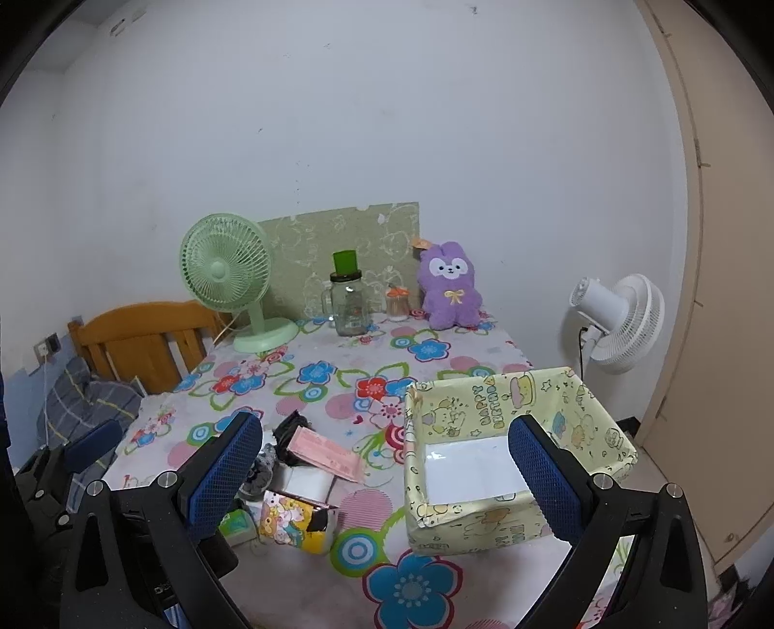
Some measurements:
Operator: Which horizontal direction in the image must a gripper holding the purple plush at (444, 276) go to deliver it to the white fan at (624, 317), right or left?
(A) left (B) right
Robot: B
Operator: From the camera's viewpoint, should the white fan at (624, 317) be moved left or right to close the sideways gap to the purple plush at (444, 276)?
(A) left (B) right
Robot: A
